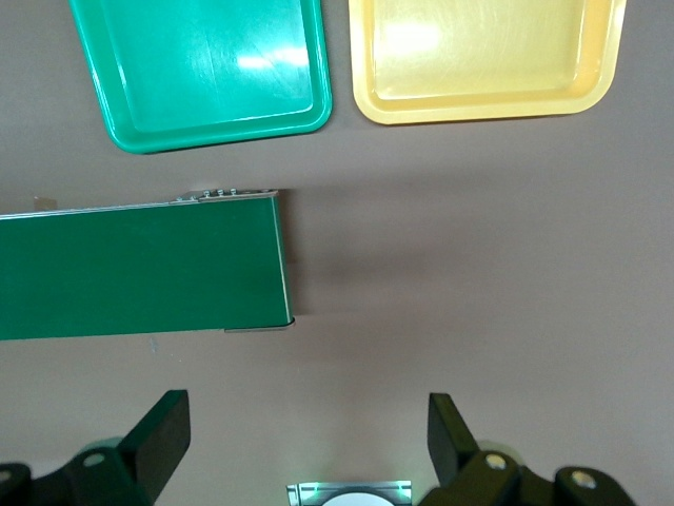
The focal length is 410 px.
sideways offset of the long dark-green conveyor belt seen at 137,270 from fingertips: 21 centimetres to the left
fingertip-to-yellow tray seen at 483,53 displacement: 17 centimetres to the right / 24 centimetres up / 30 centimetres forward
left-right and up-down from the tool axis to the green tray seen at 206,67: 13 centimetres to the left / 23 centimetres up
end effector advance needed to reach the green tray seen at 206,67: 31 centimetres
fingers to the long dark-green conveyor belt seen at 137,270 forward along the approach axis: 29 centimetres
